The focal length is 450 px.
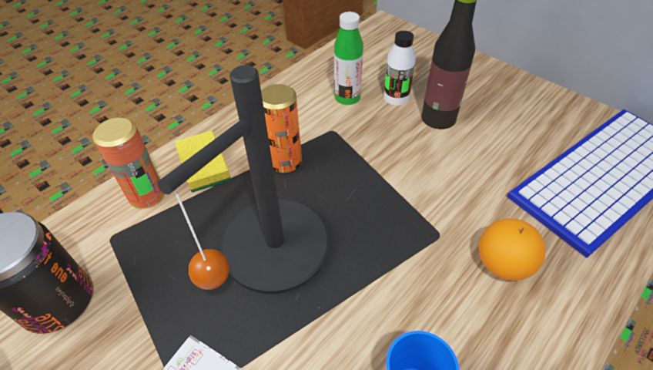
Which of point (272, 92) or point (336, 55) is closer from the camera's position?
point (272, 92)

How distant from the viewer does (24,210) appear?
69.04 inches

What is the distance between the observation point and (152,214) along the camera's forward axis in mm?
645

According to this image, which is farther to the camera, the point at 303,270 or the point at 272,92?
the point at 272,92

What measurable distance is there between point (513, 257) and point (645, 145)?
36.0cm

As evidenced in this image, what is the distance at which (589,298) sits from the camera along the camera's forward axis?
0.55m

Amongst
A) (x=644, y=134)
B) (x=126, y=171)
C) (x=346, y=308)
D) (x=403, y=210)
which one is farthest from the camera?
(x=644, y=134)

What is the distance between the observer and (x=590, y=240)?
584 millimetres

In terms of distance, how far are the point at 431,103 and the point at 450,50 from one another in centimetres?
10.1

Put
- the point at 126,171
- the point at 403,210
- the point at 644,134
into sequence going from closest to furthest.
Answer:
the point at 126,171, the point at 403,210, the point at 644,134

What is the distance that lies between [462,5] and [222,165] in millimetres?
405

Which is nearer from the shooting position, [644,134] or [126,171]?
[126,171]

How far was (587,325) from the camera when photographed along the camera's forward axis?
0.53 metres

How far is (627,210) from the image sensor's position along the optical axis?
61.8 cm

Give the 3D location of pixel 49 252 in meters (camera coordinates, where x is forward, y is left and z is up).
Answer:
(0.475, 0.294, -0.072)

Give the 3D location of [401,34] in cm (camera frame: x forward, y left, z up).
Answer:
(71.7, -12.0, 24.2)

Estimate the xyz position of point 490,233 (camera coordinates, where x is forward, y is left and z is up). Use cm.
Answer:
(54.6, -20.0, -5.9)

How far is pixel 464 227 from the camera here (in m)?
0.62

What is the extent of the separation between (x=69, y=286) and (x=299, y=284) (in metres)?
0.27

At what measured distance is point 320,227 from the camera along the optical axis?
60.7cm

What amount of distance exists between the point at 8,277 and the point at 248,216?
27.6 cm

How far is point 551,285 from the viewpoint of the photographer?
562mm

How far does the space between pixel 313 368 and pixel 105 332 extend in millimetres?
251
